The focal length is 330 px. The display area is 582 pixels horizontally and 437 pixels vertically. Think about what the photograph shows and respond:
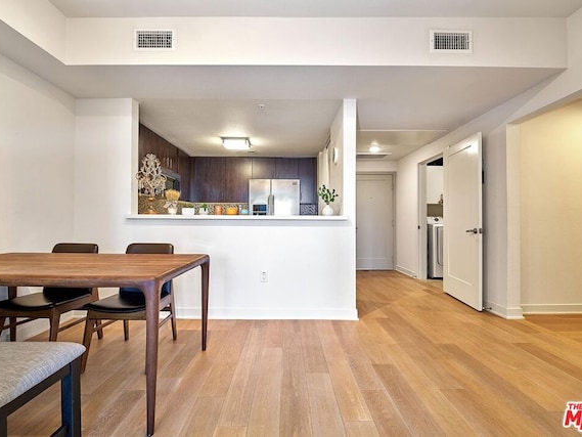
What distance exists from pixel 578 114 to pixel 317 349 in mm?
3646

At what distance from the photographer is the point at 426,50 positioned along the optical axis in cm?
251

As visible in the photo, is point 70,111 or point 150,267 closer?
point 150,267

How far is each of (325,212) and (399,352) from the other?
1.45m

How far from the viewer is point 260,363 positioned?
216 cm

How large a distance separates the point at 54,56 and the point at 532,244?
4620 millimetres

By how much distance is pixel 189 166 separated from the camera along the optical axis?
236 inches

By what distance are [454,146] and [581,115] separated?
1200 mm

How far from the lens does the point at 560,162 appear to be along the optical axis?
3492 millimetres

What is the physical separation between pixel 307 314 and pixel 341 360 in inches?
38.0

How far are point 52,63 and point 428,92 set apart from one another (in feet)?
10.3

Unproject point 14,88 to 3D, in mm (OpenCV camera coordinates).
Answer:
(-2118, -995, 2478)

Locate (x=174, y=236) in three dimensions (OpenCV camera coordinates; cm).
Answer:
(-113, 18, 316)

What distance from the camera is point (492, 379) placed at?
199 centimetres

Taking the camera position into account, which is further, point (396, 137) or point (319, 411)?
point (396, 137)

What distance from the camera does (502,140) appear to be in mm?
3375

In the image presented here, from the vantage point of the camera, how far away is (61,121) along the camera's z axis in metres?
3.00

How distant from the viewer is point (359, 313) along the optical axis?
3.40 meters

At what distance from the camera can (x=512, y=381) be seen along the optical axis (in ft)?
6.46

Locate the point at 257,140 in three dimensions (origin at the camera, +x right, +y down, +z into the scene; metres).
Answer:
(-0.52, -1.20, 5.05)

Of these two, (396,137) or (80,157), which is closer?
(80,157)

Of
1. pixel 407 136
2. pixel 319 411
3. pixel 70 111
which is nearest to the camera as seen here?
pixel 319 411

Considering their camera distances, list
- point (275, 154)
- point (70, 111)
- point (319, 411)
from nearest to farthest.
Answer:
point (319, 411) < point (70, 111) < point (275, 154)
